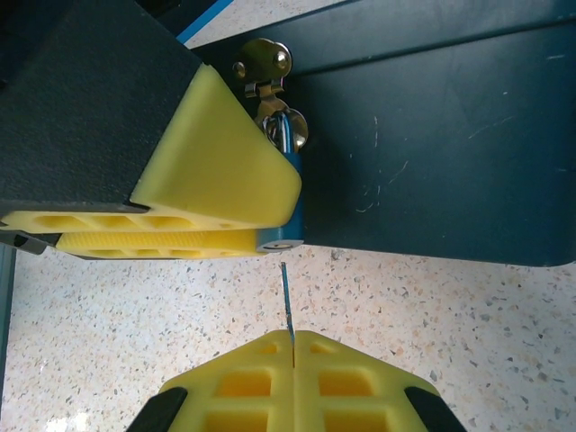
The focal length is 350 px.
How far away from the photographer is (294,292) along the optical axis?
0.209 metres

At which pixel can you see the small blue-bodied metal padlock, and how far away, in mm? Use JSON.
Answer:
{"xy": [295, 227], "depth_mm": 95}

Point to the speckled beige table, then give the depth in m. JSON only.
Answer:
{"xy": [468, 324], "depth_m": 0.159}

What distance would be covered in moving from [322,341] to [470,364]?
103 millimetres

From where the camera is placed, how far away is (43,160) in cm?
6.8

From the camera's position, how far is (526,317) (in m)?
0.150

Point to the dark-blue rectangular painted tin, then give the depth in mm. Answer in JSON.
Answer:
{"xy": [432, 135], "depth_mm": 93}

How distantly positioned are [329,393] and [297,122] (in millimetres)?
76

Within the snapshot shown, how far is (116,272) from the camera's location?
0.302 metres

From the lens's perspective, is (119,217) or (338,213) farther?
(338,213)

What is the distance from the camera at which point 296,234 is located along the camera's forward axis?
0.096 meters

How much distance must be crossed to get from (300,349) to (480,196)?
0.060 meters

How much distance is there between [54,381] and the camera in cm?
26.6

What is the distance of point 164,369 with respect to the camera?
0.736 feet

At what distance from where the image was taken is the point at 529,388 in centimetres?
13.7

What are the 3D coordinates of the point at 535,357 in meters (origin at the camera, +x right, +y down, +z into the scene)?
(0.100, 0.056, 0.141)

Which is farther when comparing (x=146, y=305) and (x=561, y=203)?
(x=146, y=305)

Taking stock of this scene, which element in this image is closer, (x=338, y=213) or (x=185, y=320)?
(x=338, y=213)

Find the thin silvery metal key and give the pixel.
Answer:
(286,301)

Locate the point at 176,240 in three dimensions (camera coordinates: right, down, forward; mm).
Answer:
(-34, 6, 105)

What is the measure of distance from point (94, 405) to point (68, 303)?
111 millimetres
